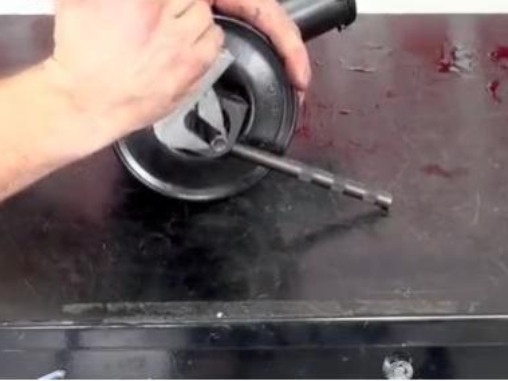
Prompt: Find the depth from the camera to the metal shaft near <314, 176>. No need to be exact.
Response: Roughly 4 ft from the viewpoint.

